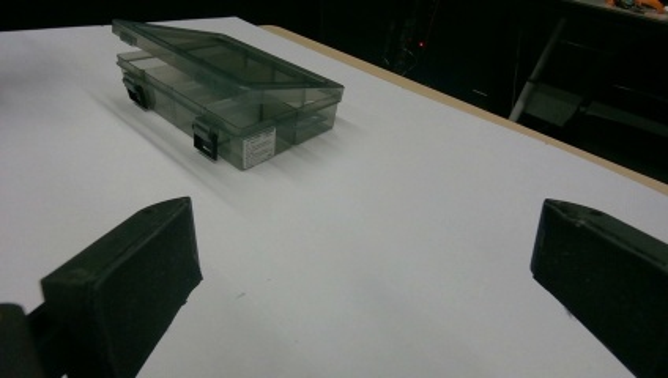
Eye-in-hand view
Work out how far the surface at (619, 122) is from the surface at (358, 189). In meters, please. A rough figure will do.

Best guess: 1.21 meters.

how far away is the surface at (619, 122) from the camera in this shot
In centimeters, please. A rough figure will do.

108 centimeters or so.

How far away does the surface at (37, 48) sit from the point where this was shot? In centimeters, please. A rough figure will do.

Around 43 centimeters.

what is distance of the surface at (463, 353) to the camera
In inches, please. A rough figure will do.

Approximately 7 inches.

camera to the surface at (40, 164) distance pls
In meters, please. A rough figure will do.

Its depth is about 0.26 meters.

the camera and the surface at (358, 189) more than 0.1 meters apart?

yes

